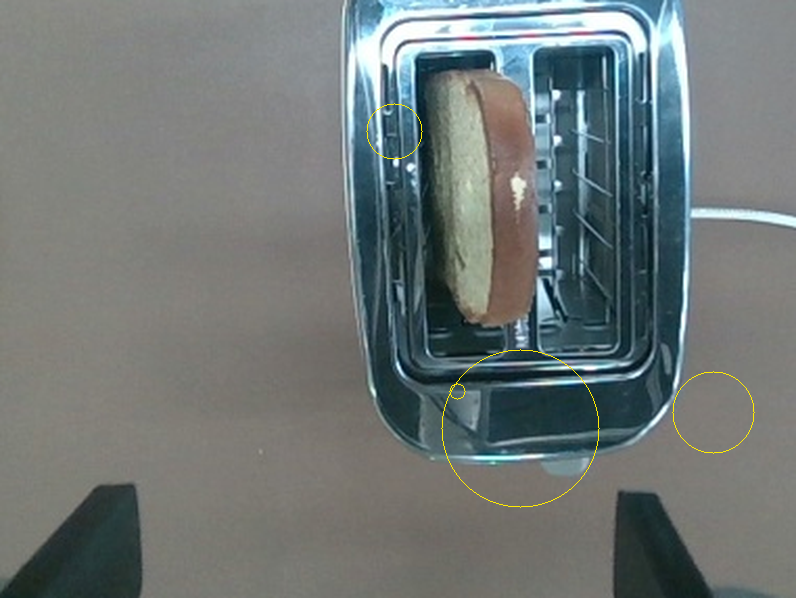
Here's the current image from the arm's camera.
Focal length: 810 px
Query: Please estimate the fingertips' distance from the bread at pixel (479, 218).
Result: 170 mm
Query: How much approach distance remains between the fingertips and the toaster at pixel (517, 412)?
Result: 206 mm
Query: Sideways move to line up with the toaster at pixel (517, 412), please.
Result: 49 mm to the right
